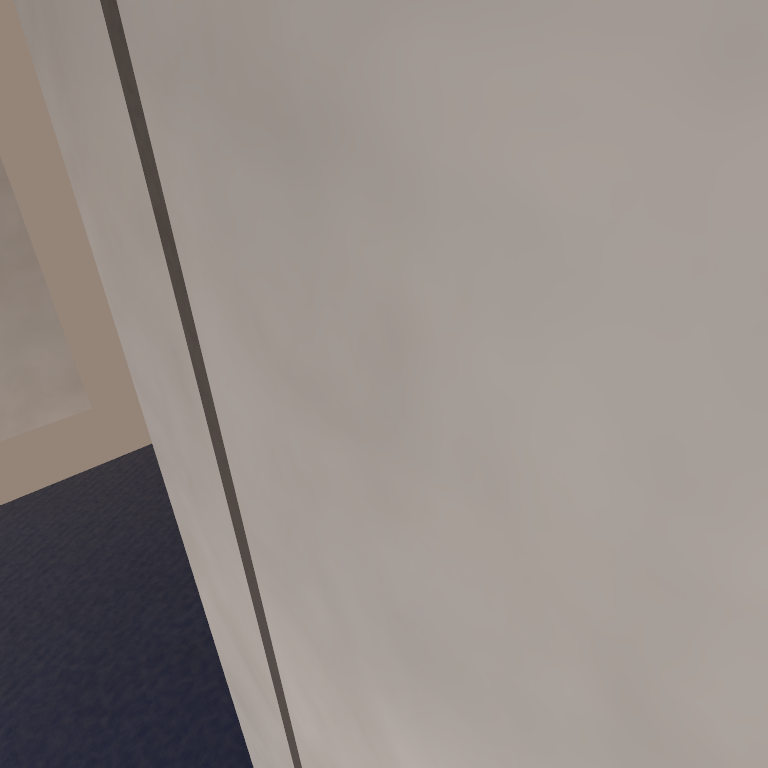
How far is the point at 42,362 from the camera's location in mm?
4001

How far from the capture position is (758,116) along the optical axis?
0.188m

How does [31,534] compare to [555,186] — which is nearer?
[555,186]

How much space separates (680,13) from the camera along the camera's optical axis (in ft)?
0.641

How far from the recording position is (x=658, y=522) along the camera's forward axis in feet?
0.905

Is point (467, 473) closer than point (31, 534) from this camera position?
Yes

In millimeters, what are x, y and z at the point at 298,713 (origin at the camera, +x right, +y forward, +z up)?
(-152, 1037, -585)

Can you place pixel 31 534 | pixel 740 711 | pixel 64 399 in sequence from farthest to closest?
pixel 64 399 → pixel 31 534 → pixel 740 711

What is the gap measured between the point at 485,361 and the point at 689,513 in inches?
5.00

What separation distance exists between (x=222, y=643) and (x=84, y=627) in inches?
60.22

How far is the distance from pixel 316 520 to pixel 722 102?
0.531m

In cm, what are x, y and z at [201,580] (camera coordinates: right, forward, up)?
(-42.2, 135.0, -45.4)

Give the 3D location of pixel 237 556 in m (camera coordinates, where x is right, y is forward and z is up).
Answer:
(-0.246, 0.980, -0.290)

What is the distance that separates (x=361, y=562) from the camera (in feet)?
1.880

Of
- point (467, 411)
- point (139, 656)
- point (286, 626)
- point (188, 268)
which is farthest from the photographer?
point (139, 656)

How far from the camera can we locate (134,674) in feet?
7.715

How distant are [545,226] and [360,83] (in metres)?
0.146

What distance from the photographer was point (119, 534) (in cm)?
308.9

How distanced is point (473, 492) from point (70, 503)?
3.551 metres

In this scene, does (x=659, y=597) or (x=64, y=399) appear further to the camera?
(x=64, y=399)

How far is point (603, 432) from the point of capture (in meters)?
0.283

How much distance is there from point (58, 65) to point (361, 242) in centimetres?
67.8

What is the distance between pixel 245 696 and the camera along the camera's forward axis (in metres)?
1.443
